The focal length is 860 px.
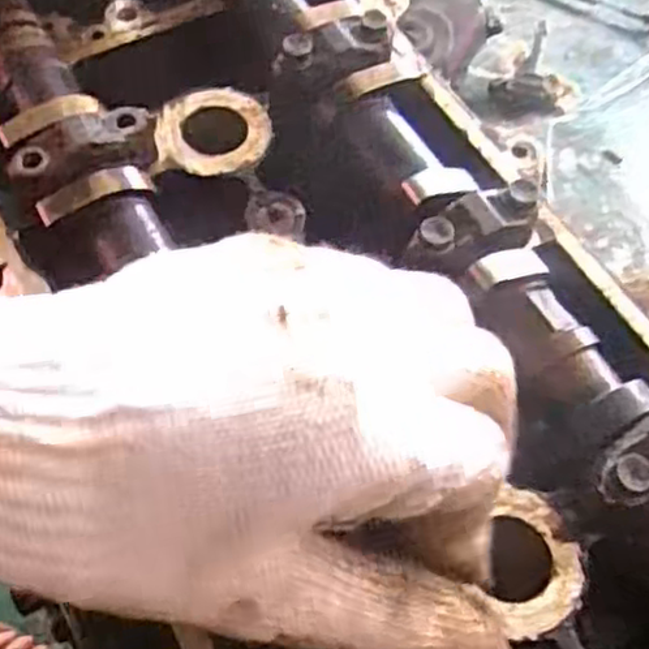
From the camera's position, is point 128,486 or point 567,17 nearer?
point 128,486

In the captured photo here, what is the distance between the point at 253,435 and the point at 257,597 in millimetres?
38

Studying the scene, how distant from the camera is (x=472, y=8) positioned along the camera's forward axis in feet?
2.833

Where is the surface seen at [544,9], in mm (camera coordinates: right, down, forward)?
(325, -466, 1289)

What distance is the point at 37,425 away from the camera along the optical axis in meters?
0.161

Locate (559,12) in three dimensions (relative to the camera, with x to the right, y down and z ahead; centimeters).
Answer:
(34.9, -46.4, 129.4)

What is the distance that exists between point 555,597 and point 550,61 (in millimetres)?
1110

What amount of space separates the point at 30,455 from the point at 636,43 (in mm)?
1298

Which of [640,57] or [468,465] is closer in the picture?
[468,465]

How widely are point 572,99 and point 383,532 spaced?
1.098 meters

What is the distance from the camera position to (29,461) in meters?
0.159

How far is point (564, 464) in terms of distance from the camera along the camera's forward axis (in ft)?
0.830

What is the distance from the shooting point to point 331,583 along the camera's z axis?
0.178m

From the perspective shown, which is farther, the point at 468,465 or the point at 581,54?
the point at 581,54

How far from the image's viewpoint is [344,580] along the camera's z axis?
18.0 cm

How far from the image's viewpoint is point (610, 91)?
120.4cm

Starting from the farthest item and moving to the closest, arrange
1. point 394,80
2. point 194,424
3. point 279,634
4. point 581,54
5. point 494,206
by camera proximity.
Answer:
1. point 581,54
2. point 394,80
3. point 494,206
4. point 279,634
5. point 194,424

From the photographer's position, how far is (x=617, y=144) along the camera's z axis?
115.0 cm

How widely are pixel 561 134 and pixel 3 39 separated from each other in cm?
94.5

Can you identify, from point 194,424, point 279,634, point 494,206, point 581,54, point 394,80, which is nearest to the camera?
point 194,424

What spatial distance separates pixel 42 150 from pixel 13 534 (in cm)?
15.3

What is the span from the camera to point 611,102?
1193mm

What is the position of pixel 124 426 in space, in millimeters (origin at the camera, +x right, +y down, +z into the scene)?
(-37, 19, 160)
